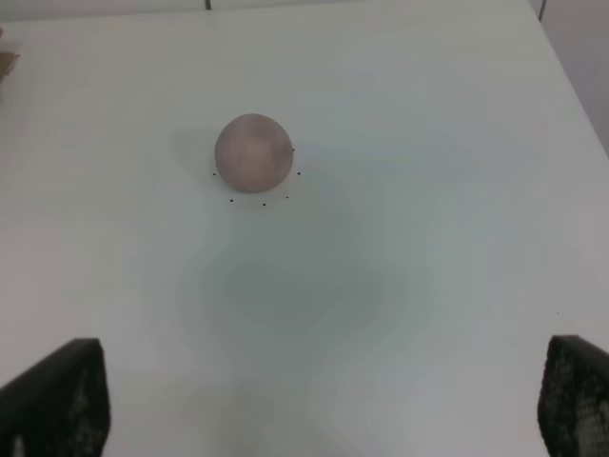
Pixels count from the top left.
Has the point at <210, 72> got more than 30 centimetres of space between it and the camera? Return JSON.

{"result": true}

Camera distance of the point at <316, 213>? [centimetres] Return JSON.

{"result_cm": 48}

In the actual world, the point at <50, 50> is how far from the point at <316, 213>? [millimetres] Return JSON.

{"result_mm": 373}

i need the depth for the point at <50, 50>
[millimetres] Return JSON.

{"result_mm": 636}

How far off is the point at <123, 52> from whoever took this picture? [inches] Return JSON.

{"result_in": 25}

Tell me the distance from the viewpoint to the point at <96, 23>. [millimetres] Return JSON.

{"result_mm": 671}

